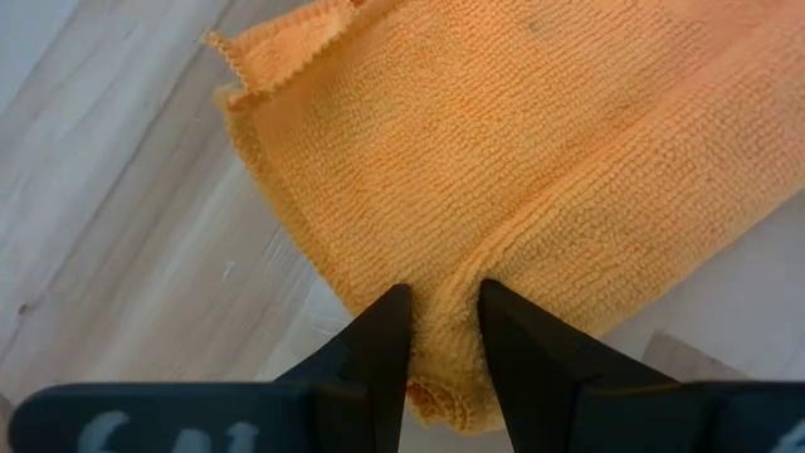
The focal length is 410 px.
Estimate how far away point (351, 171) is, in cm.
11.9
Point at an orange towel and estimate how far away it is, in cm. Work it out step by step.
Pixel: (443, 283)
Edges: (278, 217), (764, 217)
Size in pixels = 764 − 278 = 486 px
Real size ≈ 12.6 cm
Depth = focal length × real size / size in pixels = 410 × 12.6 / 486 = 10.6 cm
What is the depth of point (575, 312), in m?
0.099
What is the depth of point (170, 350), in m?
0.119
